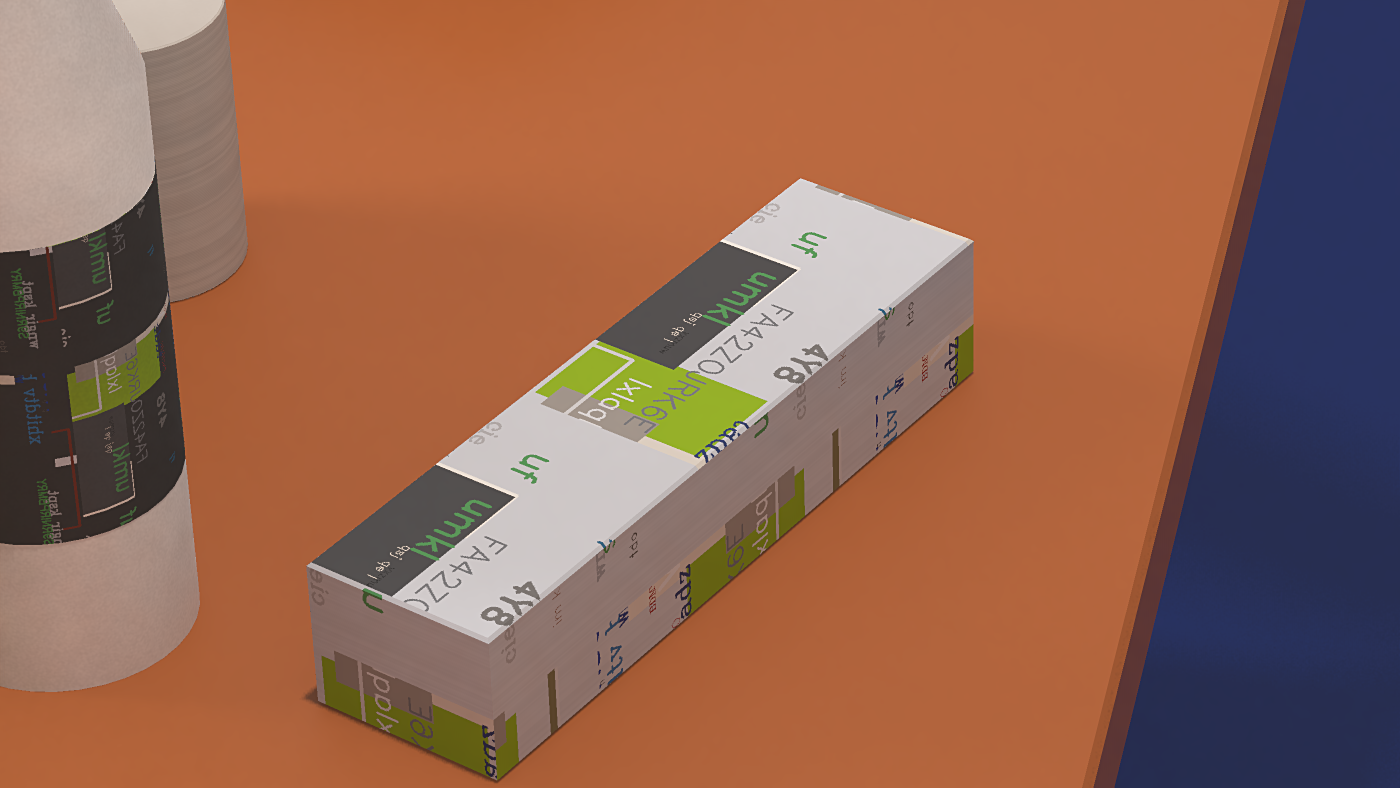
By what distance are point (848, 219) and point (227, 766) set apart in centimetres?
20.8

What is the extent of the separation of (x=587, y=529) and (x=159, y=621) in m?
0.100

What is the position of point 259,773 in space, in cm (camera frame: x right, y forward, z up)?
(-9.4, 111.5, -8.1)

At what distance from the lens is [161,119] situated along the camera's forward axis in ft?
4.055

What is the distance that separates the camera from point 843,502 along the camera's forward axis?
3.904 feet

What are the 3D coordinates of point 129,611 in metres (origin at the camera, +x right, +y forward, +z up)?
(-0.124, 1.135, -0.047)

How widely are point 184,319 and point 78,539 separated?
5.89 inches

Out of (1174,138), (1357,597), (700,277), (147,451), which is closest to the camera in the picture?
(147,451)

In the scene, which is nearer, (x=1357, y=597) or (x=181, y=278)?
(x=181, y=278)

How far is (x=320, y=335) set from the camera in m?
1.252

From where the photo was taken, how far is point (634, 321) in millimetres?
1185

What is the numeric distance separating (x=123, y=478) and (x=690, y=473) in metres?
0.123

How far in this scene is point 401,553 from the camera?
1.114 metres

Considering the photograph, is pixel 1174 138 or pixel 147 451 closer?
pixel 147 451

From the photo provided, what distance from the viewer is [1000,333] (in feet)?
4.083

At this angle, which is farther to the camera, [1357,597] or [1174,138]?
[1357,597]

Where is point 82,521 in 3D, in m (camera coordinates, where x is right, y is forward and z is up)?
(-0.132, 1.116, -0.027)

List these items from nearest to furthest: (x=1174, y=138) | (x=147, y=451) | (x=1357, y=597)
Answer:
(x=147, y=451) < (x=1174, y=138) < (x=1357, y=597)

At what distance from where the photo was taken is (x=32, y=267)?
1.077 m

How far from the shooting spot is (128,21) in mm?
1235

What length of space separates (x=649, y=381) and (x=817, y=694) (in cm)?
8.4

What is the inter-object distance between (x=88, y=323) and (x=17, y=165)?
4.3cm

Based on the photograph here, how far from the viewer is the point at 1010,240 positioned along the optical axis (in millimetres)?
1278
